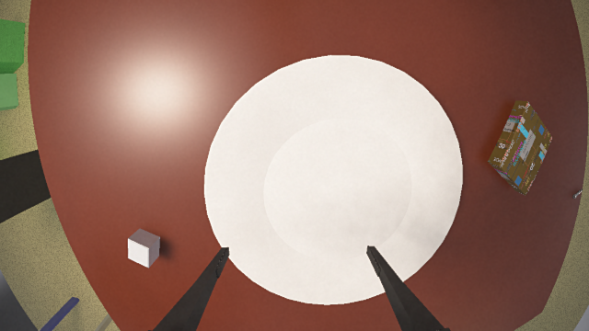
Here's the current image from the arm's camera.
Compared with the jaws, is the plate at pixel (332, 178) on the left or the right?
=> right
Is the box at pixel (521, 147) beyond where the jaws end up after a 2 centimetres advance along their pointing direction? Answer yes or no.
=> yes
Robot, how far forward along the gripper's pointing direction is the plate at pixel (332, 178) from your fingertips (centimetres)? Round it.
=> 8 centimetres
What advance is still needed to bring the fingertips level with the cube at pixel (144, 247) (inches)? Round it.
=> 2 inches
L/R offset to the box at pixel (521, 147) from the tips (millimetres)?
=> 248 millimetres right
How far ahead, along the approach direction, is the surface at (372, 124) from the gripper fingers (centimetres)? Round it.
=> 8 centimetres
